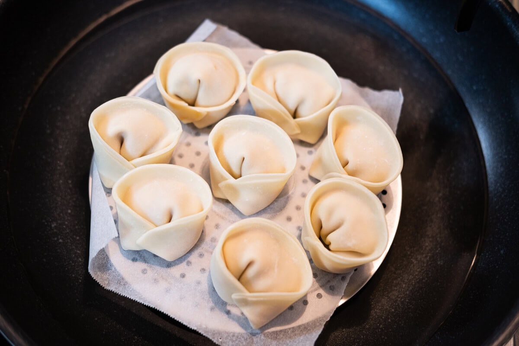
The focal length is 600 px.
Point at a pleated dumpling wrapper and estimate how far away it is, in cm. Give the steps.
Pixel: (259, 269)
Endpoints: (231, 224), (285, 309)
Apparent size = √((285 - 231)² + (309 - 224)²) = 101 px
True size ≈ 4.6 cm
Distance = focal length · true size / apparent size = 600 · 4.6 / 101 = 27.3 cm
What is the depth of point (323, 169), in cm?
30.7
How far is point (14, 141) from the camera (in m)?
0.32
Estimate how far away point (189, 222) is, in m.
0.27
